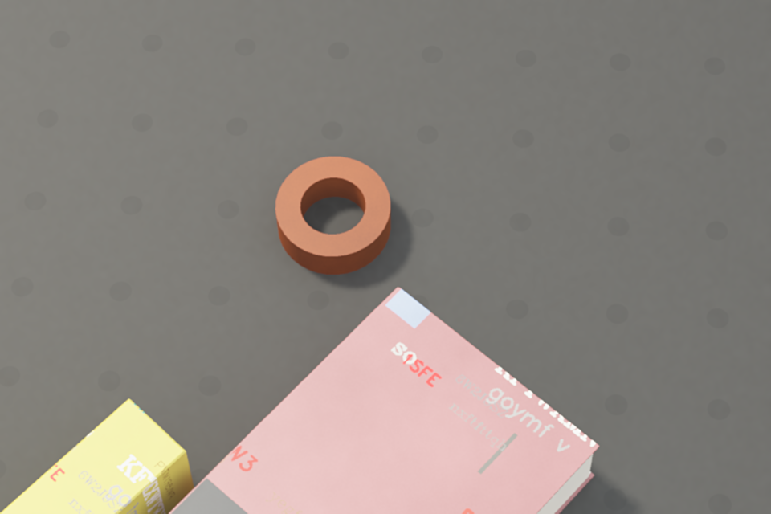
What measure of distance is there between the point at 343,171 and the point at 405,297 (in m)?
0.085

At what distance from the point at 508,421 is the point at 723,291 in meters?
0.140

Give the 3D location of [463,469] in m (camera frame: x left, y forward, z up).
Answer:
(-0.035, 1.027, -0.095)

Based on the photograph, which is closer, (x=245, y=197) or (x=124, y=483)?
(x=124, y=483)

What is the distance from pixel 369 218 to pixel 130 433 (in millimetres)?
166

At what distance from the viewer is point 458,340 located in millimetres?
1058

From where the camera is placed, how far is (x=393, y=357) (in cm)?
105.4

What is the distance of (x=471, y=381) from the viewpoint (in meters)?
1.048

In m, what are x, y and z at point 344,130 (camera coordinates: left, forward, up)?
(0.021, 1.153, 0.064)

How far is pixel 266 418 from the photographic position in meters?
1.041

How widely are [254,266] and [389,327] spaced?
91mm

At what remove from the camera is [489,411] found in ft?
3.413

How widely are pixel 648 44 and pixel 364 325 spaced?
232mm

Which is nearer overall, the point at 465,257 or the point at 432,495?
the point at 432,495

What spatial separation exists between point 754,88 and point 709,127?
0.033m

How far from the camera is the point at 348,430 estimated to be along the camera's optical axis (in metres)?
1.037

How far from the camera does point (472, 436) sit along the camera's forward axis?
3.394ft

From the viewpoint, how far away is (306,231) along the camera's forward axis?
110.4 cm

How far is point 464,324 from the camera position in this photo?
3.609 ft

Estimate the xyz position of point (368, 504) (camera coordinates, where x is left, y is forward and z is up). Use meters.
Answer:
(0.008, 1.020, -0.111)

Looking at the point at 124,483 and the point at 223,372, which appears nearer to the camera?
the point at 124,483
